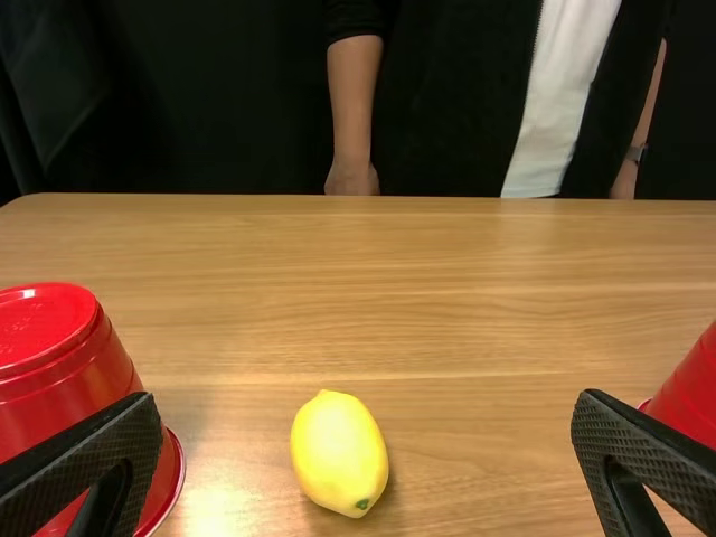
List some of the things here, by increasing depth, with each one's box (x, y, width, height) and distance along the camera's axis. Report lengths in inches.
red plastic cup: [0, 283, 185, 254], 6.6 in
yellow lemon: [291, 390, 97, 128], 8.3 in
red plastic cup: [639, 322, 77, 128], 9.6 in

